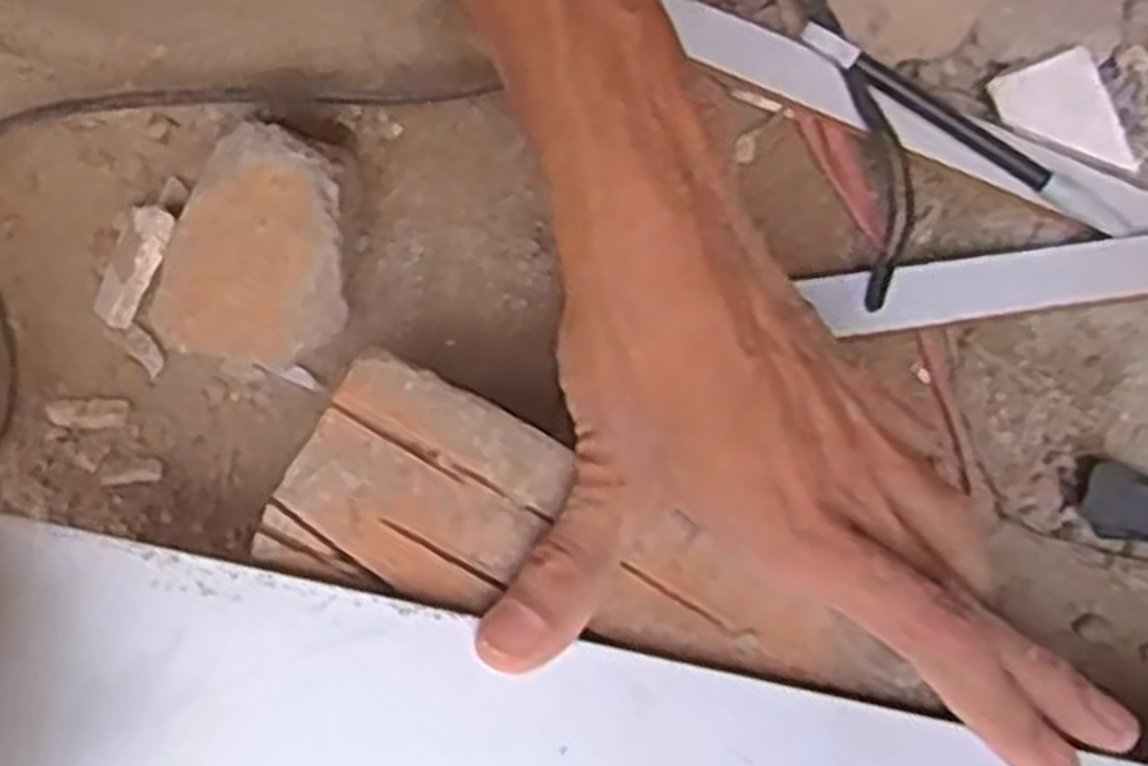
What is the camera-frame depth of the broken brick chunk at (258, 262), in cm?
43.7
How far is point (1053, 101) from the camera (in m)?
0.47
